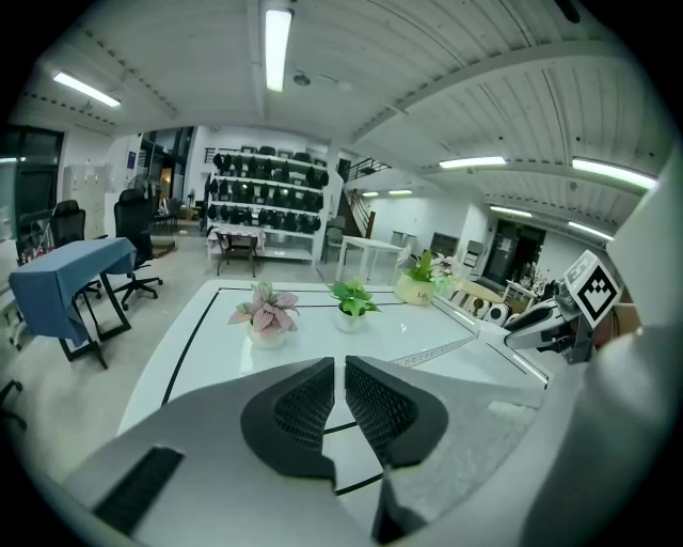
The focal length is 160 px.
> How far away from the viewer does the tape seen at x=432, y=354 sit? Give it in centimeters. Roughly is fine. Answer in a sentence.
The tape seen at x=432, y=354 lies at roughly 27 centimeters from the camera.
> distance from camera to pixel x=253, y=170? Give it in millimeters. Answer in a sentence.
The depth of pixel x=253, y=170 is 2230 millimeters.
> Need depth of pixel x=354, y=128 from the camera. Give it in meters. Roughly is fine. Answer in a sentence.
Pixel x=354, y=128 sits 2.57 meters from the camera.
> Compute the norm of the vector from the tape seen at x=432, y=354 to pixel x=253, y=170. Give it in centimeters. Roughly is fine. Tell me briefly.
Straight-line distance, the tape seen at x=432, y=354 to pixel x=253, y=170: 319 centimeters.
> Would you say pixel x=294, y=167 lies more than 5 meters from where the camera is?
No
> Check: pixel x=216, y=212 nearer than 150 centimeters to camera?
No
